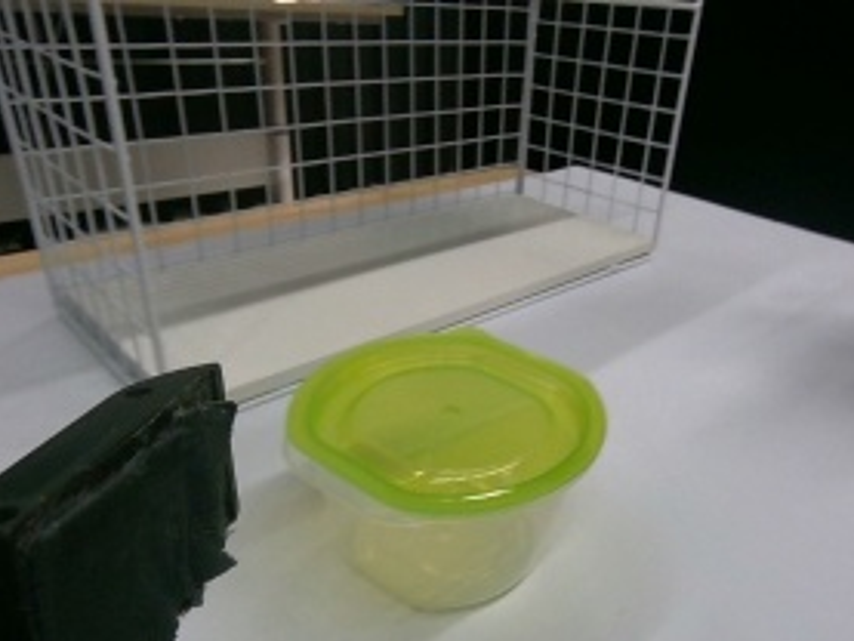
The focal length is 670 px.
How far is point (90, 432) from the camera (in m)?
0.071
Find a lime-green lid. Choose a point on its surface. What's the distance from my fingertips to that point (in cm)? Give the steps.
Where the fingertips would meet: pixel (557, 408), depth ≈ 11.2 cm
Lime-green lid: pixel (439, 417), depth ≈ 22.8 cm
Ahead = object depth - fingertip depth = 22.8 - 11.2 = 11.6 cm
Right of the fingertips ≈ -2.9 cm
Down from the fingertips ≈ 1.0 cm
Total distance = sqrt(ahead^2 + right^2 + down^2) = sqrt(11.6^2 + (-2.9)^2 + 1.0^2) = 12.0 cm
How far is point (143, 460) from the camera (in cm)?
7.0
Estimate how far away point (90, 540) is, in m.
0.061
